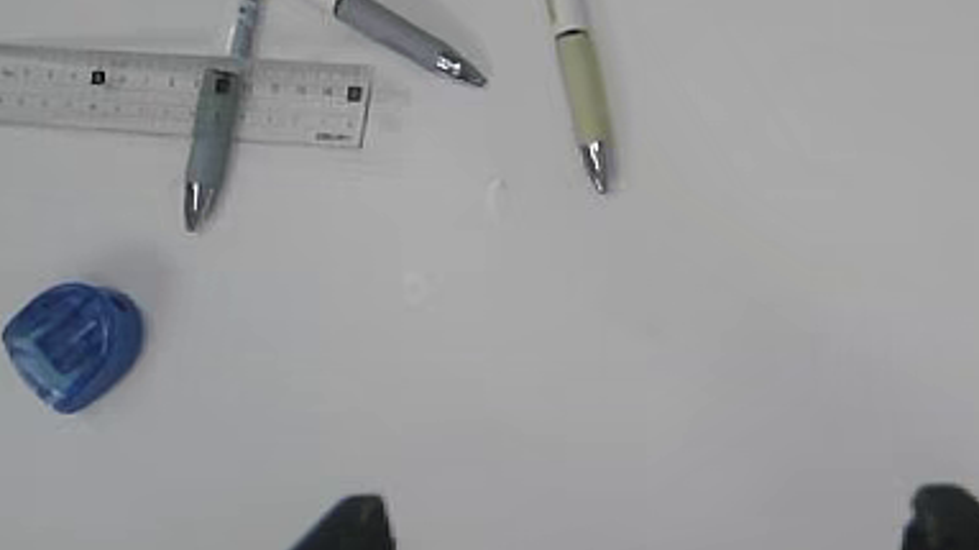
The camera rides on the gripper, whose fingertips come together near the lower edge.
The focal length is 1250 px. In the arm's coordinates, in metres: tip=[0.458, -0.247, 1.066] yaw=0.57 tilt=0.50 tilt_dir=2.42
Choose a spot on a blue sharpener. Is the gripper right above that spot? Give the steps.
Blue sharpener: at (75, 338)
Where the gripper would land: (759, 388)
Offset right in the picture ≈ -0.228 m
Offset up in the picture ≈ 0.018 m
Picture right, in the arm's axes = (cos(yaw), sin(yaw)) = (cos(0.57), sin(0.57)) = (0.842, 0.540)
Picture up, in the arm's axes = (-sin(yaw), cos(yaw)) = (-0.540, 0.842)
Move = offset right × picture right + offset up × picture up = -0.228 × (0.842, 0.540) + 0.018 × (-0.540, 0.842) = (-0.202, -0.108) m
Goal = tip + move = (0.458, -0.247) + (-0.202, -0.108) = (0.256, -0.355) m
Distance to move = √((-0.202)² + (-0.108)²) = 0.229 m
Lined up (within 0.02 m)? 0.229 ≥ 0.02, so no
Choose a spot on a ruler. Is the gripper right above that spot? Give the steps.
Ruler: at (52, 88)
Where the gripper would land: (759, 388)
Offset right in the picture ≈ -0.252 m
Offset up in the picture ≈ 0.108 m
Picture right, in the arm's axes = (cos(yaw), sin(yaw)) = (cos(0.57), sin(0.57)) = (0.842, 0.540)
Picture up, in the arm's axes = (-sin(yaw), cos(yaw)) = (-0.540, 0.842)
Move = offset right × picture right + offset up × picture up = -0.252 × (0.842, 0.540) + 0.108 × (-0.540, 0.842) = (-0.271, -0.045) m
Goal = tip + move = (0.458, -0.247) + (-0.271, -0.045) = (0.187, -0.292) m
Distance to move = √((-0.271)² + (-0.045)²) = 0.275 m
Lined up (within 0.02 m)? 0.275 ≥ 0.02, so no
